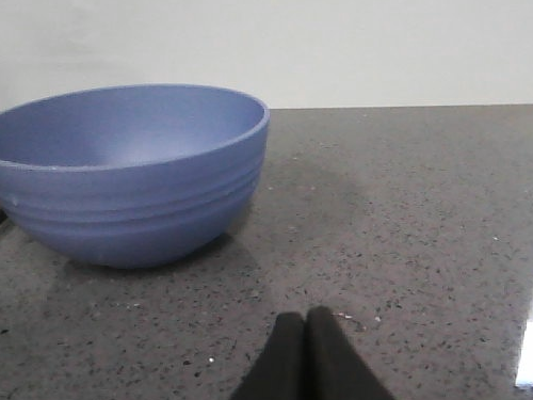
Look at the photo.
Q1. Range to the bowl @ column 124, row 175? Tell me briefly.
A1. The depth is 213 mm.

Q2. For alignment with the bowl @ column 124, row 175, how should the TCP move across and up or down in its own frame? Use a full sentence.
A2. The offset is 74 mm to the left and 8 mm up.

